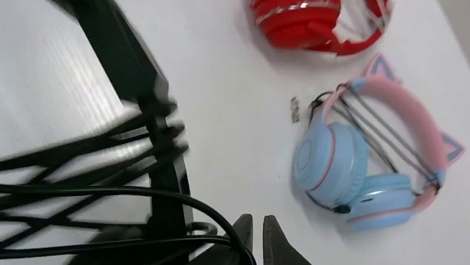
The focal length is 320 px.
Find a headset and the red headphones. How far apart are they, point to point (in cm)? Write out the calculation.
Headset: at (331, 158), depth ≈ 30.4 cm
Red headphones: at (297, 16), depth ≈ 31.5 cm
Offset across the image ≈ 14.4 cm
Depth offset = 31.5 − 30.4 = 1.1 cm
Straight-line distance = √(offset across the image² + depth offset²) = √(14.4² + 1.1²) = 14.4 cm
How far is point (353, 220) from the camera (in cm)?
33.5
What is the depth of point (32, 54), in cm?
29.0
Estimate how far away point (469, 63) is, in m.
0.491
